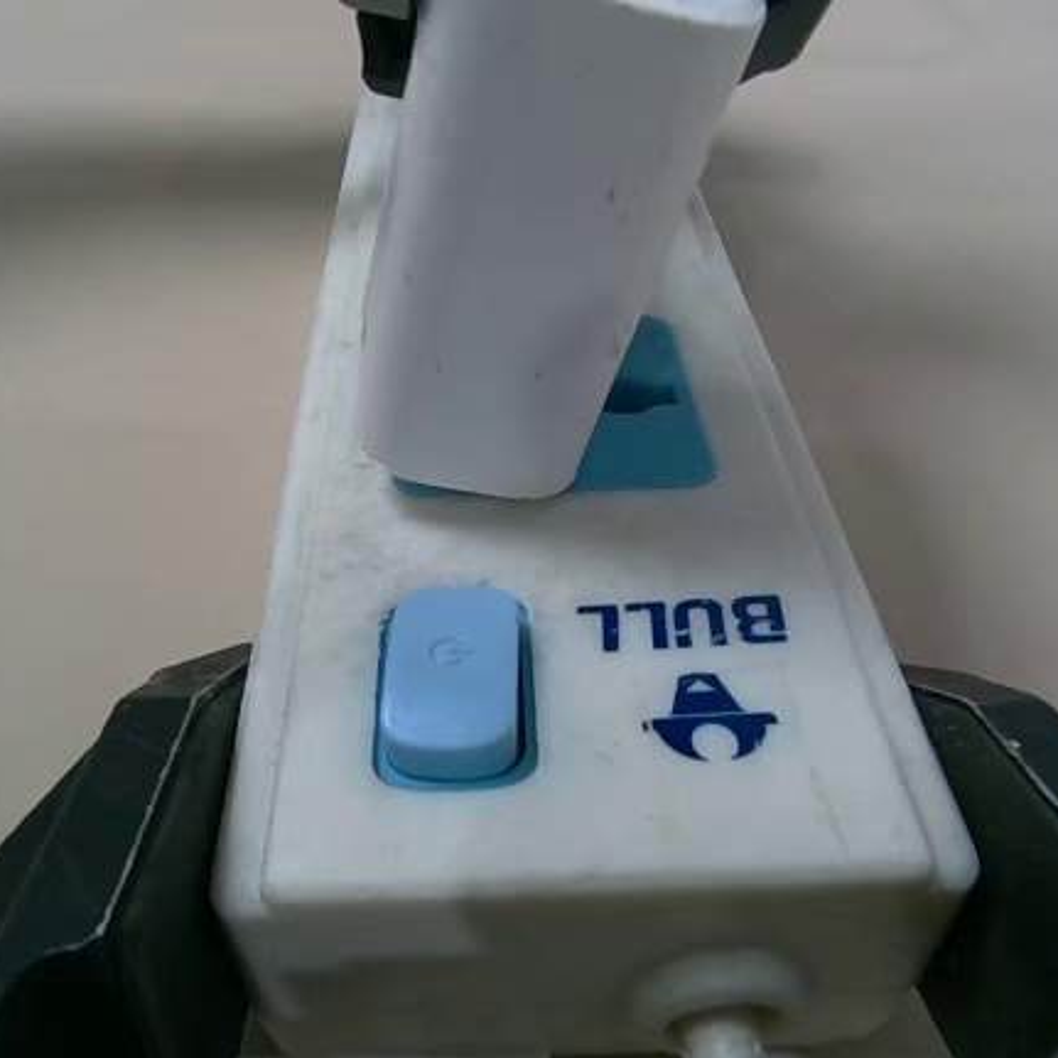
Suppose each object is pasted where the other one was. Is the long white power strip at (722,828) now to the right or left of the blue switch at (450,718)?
left
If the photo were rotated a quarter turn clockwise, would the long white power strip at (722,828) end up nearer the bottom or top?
bottom
